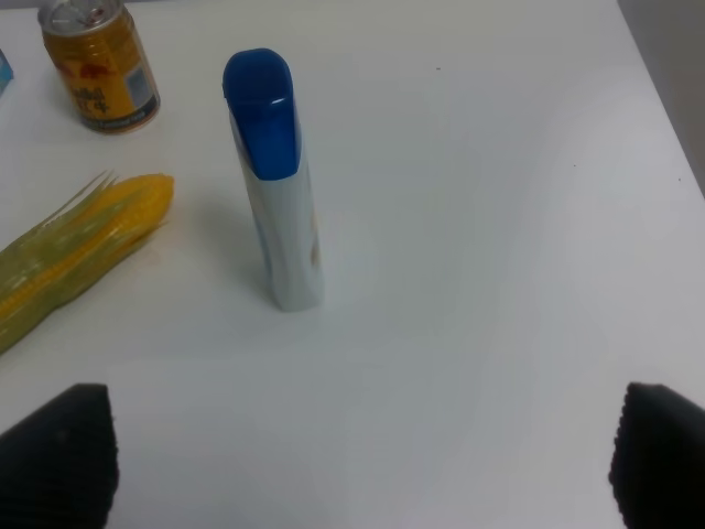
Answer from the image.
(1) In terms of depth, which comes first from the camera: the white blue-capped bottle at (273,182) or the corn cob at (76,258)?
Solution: The white blue-capped bottle
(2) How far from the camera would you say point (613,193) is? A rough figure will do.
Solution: 48 centimetres
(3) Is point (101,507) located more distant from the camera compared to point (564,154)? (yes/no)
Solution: No
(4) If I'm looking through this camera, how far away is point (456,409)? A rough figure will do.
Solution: 39 centimetres
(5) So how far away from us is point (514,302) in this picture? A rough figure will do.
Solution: 43 centimetres
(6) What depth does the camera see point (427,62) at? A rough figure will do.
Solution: 58 centimetres
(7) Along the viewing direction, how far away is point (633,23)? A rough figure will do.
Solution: 71 centimetres
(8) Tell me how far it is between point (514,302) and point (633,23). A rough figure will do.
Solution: 44 centimetres
